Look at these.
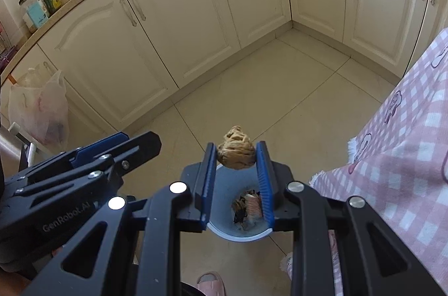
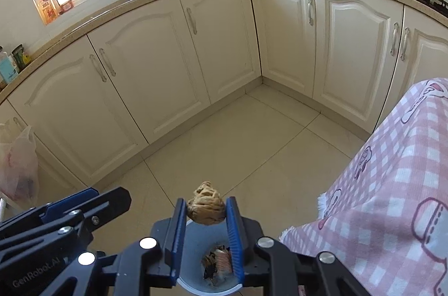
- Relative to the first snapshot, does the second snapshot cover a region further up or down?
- up
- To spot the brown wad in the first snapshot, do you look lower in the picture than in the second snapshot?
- no
